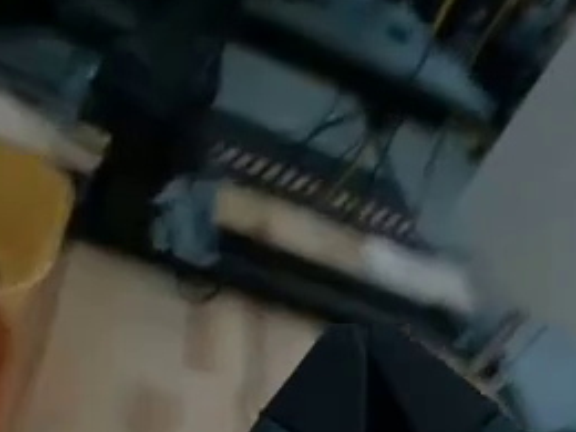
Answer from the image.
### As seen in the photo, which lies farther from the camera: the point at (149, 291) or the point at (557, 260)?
The point at (149, 291).

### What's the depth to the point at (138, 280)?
55.3cm.

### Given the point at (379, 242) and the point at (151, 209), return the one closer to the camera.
The point at (151, 209).

